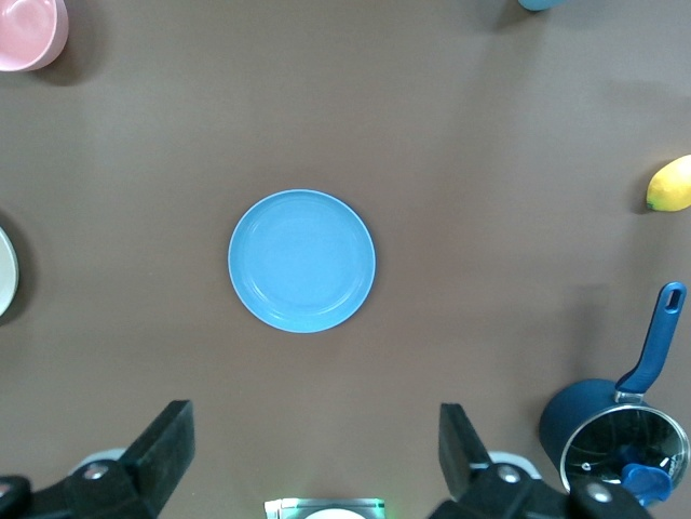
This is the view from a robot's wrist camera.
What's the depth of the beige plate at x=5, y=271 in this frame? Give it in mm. Approximately 578 millimeters.
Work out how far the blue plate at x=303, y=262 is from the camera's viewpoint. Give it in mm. Approximately 584 millimeters.
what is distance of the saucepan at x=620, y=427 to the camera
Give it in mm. Approximately 555 millimeters.
